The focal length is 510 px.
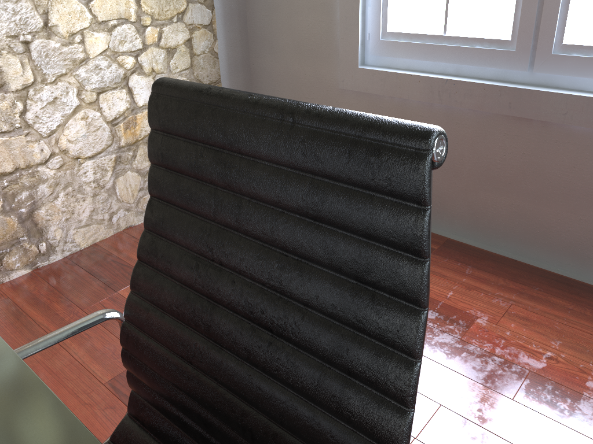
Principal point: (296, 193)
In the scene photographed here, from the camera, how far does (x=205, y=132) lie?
63 centimetres

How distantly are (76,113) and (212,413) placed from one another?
1773 millimetres

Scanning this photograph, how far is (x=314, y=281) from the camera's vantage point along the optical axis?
57 centimetres

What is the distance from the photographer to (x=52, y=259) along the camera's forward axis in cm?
221

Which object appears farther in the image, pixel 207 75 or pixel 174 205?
pixel 207 75

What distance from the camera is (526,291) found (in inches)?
75.0

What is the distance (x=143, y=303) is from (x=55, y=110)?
5.16 feet

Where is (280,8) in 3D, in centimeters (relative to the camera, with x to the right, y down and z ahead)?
(-8, -92, 255)

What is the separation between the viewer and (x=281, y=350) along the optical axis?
604 millimetres

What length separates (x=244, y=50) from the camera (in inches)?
109

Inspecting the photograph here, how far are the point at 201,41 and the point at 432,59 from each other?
1.11m

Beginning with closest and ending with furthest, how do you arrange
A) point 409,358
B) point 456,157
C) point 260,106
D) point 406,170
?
point 406,170
point 409,358
point 260,106
point 456,157

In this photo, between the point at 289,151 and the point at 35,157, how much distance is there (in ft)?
6.01

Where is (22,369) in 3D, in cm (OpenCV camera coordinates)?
(-33, 21, 61)

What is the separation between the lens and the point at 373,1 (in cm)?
228

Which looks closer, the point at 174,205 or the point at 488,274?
the point at 174,205

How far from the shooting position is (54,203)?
2.16 m

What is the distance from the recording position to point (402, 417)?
510 millimetres

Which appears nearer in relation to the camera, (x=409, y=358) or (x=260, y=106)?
(x=409, y=358)

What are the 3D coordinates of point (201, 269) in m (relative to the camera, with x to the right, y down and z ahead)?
(-0.13, 0.10, 0.69)

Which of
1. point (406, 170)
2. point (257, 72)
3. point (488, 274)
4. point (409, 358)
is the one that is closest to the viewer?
point (406, 170)

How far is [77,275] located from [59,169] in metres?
0.45

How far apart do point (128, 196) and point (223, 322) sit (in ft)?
6.27
